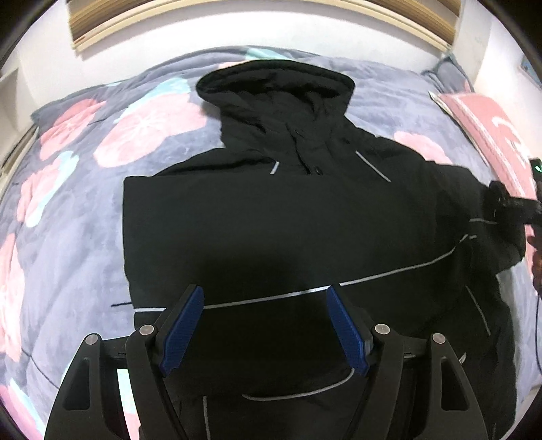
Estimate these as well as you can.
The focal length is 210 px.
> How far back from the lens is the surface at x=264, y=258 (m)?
0.198 meters
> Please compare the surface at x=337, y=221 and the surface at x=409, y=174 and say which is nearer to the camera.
The surface at x=337, y=221
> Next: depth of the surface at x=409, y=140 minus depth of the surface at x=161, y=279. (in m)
0.150 meters
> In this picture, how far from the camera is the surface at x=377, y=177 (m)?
0.249 meters
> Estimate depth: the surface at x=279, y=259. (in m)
0.198 meters
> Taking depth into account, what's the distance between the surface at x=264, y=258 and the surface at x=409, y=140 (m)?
0.388 meters
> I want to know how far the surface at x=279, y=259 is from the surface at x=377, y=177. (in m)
0.176 meters
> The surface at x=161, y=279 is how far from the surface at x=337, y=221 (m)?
0.191 meters
